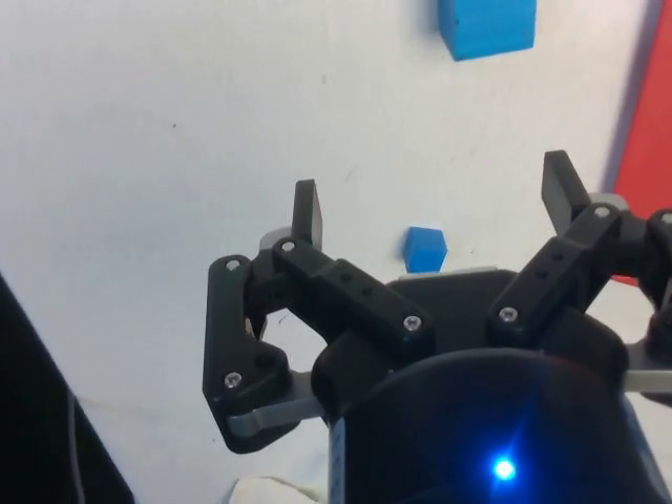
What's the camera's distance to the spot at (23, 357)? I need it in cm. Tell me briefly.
About 62.5 centimetres.
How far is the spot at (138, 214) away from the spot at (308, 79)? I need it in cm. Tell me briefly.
About 18.2 centimetres, straight-line.
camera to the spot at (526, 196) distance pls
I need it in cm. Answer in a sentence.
I'd estimate 54.1 centimetres.
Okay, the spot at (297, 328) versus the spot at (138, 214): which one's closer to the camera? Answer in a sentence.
The spot at (138, 214) is nearer.
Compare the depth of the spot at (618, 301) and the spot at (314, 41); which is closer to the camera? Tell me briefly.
Looks like the spot at (314, 41).
